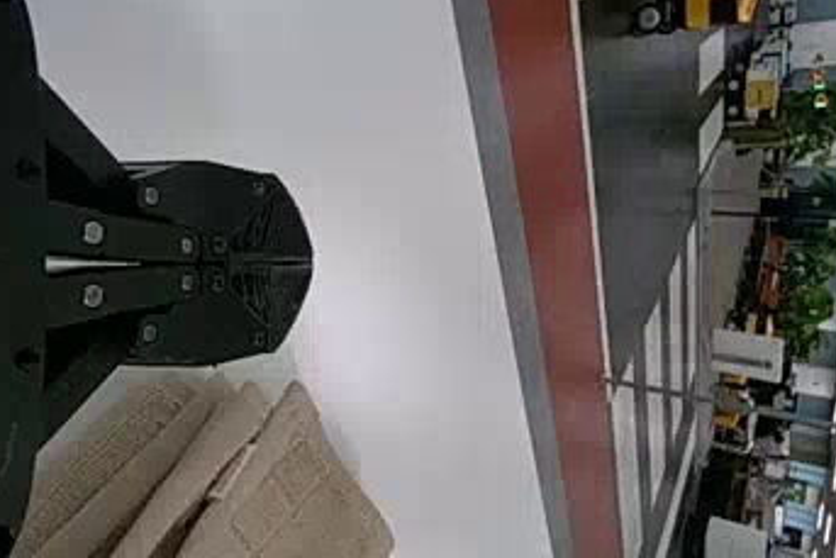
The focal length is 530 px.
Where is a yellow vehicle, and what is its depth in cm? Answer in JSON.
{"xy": [705, 1], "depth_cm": 337.2}
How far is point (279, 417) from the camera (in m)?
0.270
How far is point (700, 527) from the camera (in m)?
7.470
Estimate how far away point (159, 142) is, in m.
0.250
